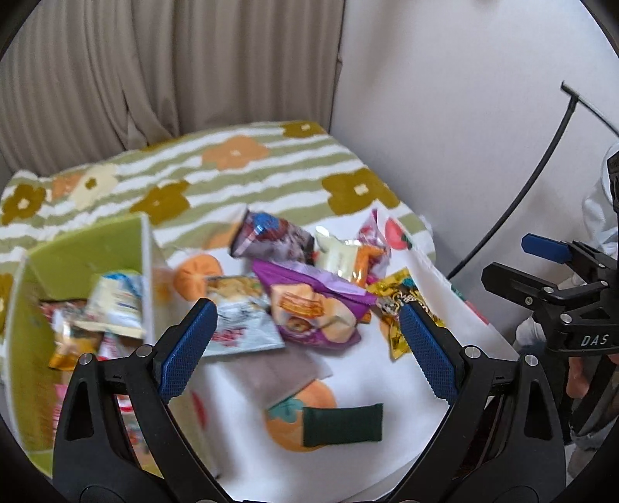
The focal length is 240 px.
1. How far into the scene is the point at 235,404, counting from the camera, in millimeters? Leave out the unit.
219
2. The point at 400,159 — depth, in millimeters? Leave out the unit.
946
3. Would the point at 314,147 be farther from the viewpoint than the point at 327,319? (yes/no)
yes
4. Estimate the real-world distance between the point at 327,319 and the point at 235,404. Give it in millimeters. Leave out the unit.
155
5. I want the depth gap: how far behind the point at 491,132 is the point at 371,121, in millimeters? Leave out the unit.
502
6. Range to the point at 278,311, in millimeters? Leave out the unit.
232
